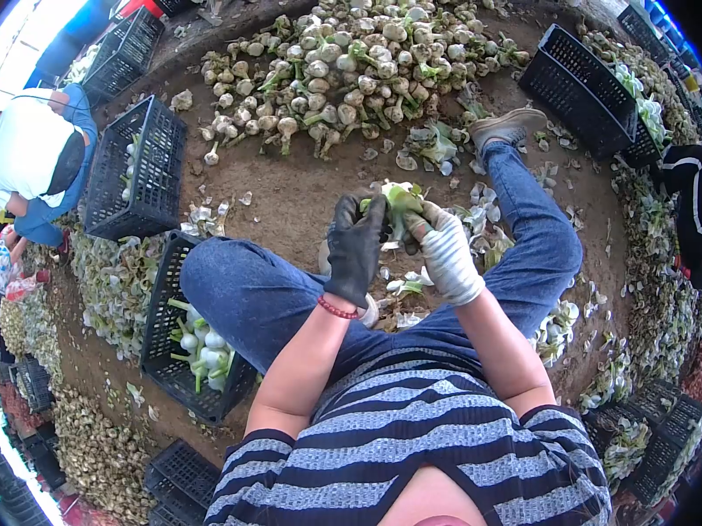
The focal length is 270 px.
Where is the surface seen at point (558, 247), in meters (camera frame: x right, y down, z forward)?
(0.399, -0.033, 0.405)

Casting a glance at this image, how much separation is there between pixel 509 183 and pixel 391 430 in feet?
1.944

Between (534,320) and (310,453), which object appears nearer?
(310,453)

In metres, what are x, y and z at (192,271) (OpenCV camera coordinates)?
(-0.246, 0.012, 0.366)

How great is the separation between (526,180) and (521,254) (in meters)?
0.214

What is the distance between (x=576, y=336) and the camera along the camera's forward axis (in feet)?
2.174

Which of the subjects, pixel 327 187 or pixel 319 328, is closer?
pixel 319 328

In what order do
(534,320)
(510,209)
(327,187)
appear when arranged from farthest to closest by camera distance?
(327,187)
(510,209)
(534,320)

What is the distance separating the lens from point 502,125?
2.021 ft

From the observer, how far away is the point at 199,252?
37.6cm

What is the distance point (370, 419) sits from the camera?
0.782 feet

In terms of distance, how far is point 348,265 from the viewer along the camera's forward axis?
331 mm

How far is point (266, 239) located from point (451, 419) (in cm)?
72.6

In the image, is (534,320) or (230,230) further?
(230,230)

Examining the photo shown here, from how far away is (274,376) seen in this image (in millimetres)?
332

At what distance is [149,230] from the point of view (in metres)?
0.714

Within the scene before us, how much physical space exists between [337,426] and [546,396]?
0.265 meters

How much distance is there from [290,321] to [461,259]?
264 mm

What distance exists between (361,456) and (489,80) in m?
1.109

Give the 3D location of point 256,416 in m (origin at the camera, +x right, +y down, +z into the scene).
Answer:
(-0.123, 0.204, 0.300)

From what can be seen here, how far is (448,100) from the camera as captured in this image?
73.4cm

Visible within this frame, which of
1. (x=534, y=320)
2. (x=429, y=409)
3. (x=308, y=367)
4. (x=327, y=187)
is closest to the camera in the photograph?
(x=429, y=409)

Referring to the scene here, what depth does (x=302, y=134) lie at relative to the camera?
76.6 centimetres
